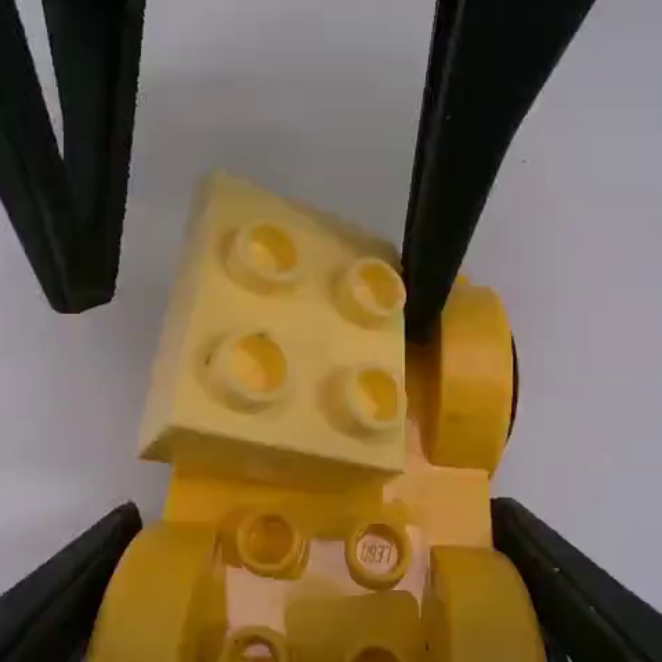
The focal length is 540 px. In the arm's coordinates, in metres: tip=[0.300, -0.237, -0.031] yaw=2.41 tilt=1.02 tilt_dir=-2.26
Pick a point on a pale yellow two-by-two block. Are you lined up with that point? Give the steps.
Pale yellow two-by-two block: pixel (308, 325)
Where the gripper would land, going straight down: (315, 531)
Error right in the image ≈ 0.002 m
Error up in the image ≈ 0.019 m
Image right, in the arm's axes = (cos(yaw), sin(yaw)) = (cos(2.41), sin(2.41)) = (-0.744, 0.668)
Image up, in the arm's axes = (-sin(yaw), cos(yaw)) = (-0.668, -0.744)
Move = error right × image right + error up × image up = 0.002 × (-0.744, 0.668) + 0.019 × (-0.668, -0.744) = (-0.014, -0.013) m
Target = tip + move = (0.300, -0.237) + (-0.014, -0.013) = (0.286, -0.250) m
Length of the move = √((-0.014)² + (-0.013)²) = 0.019 m
Lined up (within 0.02 m)? 0.019 < 0.02, so yes
